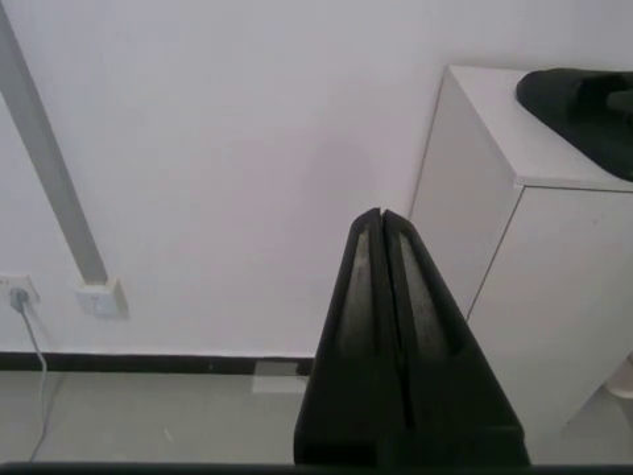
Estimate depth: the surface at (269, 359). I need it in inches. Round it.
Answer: 42
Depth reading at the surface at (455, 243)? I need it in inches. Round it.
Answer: 22
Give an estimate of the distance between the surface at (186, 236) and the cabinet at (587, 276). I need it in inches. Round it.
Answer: 26
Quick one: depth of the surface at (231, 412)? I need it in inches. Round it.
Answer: 41
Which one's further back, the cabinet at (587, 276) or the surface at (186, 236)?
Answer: surface at (186, 236)
